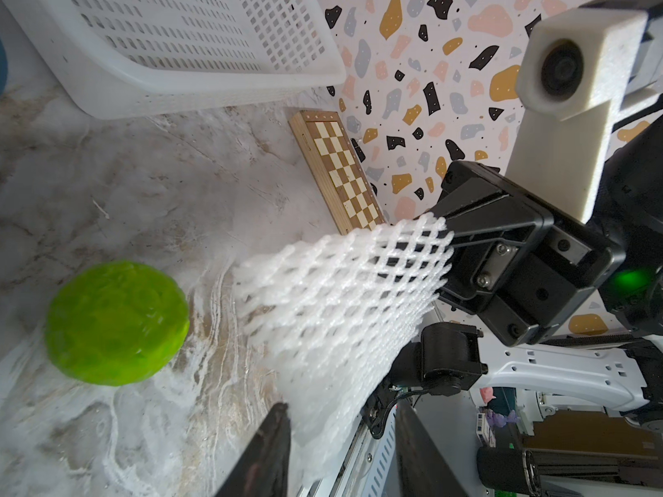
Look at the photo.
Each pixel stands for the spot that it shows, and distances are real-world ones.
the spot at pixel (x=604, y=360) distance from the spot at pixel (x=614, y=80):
39.9cm
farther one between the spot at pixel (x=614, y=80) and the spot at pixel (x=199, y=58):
the spot at pixel (x=199, y=58)
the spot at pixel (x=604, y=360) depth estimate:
34.2cm
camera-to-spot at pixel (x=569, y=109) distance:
11.4cm
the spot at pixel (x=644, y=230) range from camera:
16.6cm
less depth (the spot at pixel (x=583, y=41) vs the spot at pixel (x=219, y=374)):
the spot at pixel (x=583, y=41)
